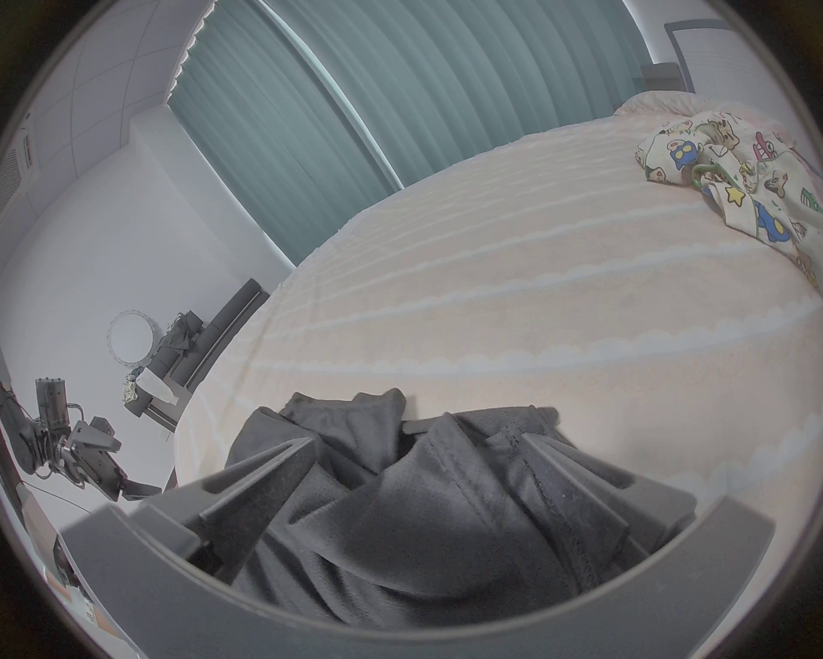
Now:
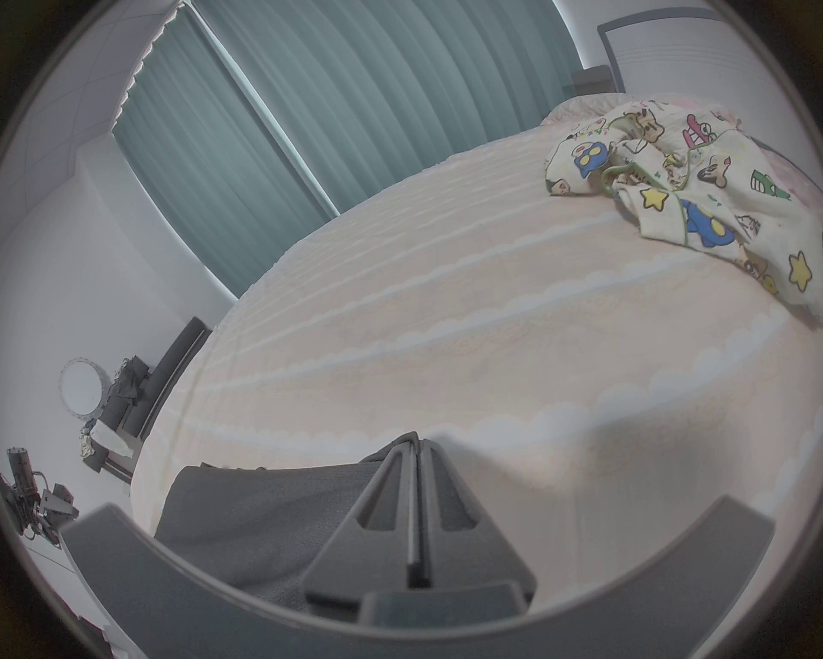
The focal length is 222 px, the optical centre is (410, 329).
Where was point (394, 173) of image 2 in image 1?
[462, 151]
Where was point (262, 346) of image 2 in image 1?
[353, 292]
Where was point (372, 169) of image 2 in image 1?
[440, 145]
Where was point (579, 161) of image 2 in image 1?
[674, 154]
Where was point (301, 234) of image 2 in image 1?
[363, 205]
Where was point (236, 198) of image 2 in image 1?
[300, 167]
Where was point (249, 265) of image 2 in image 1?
[308, 233]
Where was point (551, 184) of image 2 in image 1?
[649, 170]
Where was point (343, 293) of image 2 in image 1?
[451, 244]
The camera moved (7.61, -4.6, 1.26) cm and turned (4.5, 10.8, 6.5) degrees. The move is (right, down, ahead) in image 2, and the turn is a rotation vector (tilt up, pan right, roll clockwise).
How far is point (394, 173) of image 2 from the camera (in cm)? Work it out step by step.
Match in image 1: (462, 151)
Lens distortion: too large to triangulate
Depth by eye ≈ 118.5 cm
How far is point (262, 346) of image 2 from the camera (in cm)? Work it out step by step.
Match in image 1: (353, 292)
Lens distortion: too large to triangulate
Depth by eye ≈ 31.2 cm
